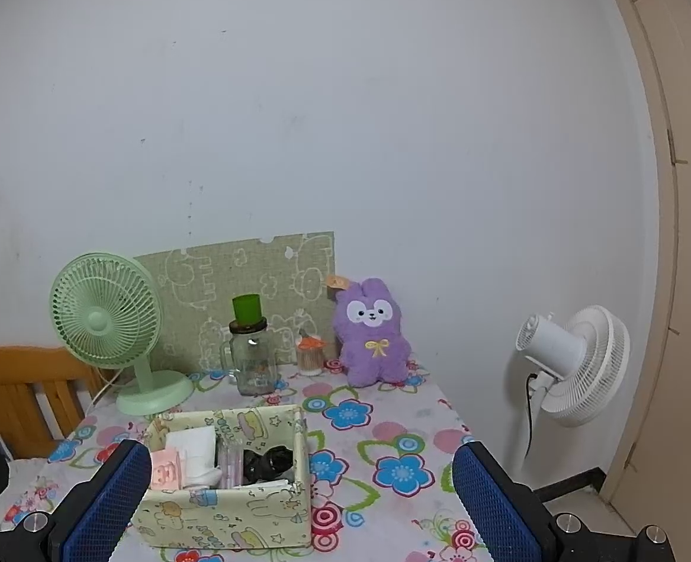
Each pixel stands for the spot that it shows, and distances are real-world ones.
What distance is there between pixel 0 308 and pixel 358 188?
978 mm

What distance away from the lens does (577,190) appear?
83.5 cm

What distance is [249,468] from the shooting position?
1.243ft

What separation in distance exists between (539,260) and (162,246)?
902 millimetres

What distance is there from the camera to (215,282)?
75.1 cm

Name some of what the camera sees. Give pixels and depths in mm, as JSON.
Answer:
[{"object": "small jar", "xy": [309, 357], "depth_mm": 720}]

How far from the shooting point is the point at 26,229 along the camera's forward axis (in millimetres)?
640

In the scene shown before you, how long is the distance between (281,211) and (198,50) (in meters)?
0.43

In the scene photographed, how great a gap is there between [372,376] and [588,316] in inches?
21.49

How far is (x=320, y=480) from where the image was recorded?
0.42 meters

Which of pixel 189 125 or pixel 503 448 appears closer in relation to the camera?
pixel 189 125

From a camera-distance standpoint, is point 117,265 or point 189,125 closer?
point 117,265

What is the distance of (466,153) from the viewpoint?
0.78m

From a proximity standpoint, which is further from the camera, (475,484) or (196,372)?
(196,372)

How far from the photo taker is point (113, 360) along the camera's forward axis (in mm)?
538

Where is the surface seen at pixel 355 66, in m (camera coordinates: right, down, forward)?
(0.036, -0.474, 0.704)

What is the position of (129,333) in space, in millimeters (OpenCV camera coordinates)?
(-357, 78, 526)

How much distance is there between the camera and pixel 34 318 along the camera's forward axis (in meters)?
0.68
